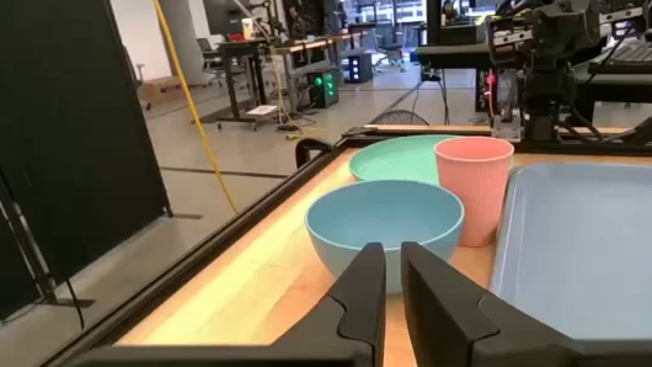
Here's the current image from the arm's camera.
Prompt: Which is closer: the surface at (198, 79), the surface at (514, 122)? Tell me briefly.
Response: The surface at (514, 122) is in front.

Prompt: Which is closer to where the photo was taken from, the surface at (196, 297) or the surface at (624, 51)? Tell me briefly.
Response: The surface at (196, 297) is closer to the camera.

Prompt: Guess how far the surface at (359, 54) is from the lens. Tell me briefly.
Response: That's 4937 millimetres.

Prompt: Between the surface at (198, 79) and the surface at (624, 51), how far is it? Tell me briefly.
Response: 4949 millimetres or so.

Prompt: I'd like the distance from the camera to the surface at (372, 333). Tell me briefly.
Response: I'd estimate 61 millimetres.

